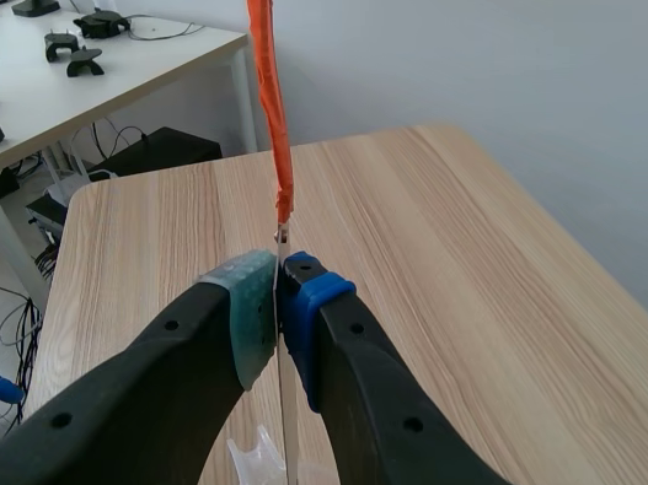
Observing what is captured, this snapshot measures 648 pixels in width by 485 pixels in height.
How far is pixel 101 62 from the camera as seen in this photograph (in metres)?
1.075

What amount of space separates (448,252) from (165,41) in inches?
36.72

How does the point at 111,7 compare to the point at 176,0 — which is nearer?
the point at 176,0

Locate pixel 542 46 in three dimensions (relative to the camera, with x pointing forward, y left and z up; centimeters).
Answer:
(82.2, -37.2, 33.5)

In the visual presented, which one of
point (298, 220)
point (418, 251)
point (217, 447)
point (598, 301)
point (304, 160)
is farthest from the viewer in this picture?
point (304, 160)

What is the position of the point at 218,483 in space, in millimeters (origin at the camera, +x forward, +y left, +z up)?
(369, 83, -189)

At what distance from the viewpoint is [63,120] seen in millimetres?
862

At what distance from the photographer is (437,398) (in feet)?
1.359

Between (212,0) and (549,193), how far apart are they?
2.927 ft

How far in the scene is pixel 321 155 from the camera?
730mm

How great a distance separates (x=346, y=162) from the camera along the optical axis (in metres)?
0.711

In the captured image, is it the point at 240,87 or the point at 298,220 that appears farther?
the point at 240,87

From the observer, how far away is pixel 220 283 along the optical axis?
0.338ft

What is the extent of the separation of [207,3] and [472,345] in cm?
108.1

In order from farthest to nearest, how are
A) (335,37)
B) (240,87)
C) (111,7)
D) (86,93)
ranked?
(111,7) → (240,87) → (335,37) → (86,93)

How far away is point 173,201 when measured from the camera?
0.658m

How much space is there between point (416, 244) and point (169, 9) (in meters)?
1.055

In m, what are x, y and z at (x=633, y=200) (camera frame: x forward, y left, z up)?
(0.876, -0.569, 0.077)

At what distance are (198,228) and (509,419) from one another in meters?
0.415

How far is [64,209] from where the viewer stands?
3.513 ft

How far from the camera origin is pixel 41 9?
4.521ft

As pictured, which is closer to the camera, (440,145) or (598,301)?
(598,301)

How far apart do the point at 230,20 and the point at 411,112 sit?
50.6 centimetres
